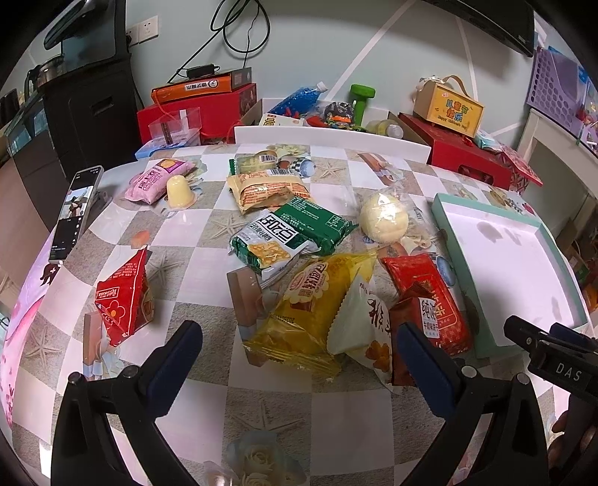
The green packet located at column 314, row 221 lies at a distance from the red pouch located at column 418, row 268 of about 4.6 in.
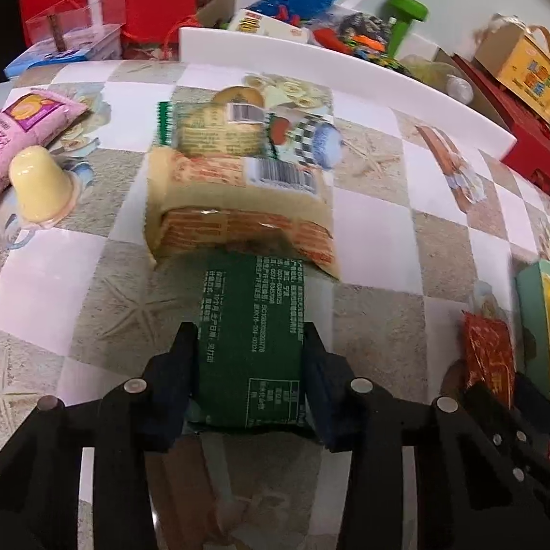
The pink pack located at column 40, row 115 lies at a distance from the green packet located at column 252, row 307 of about 7.2 in.
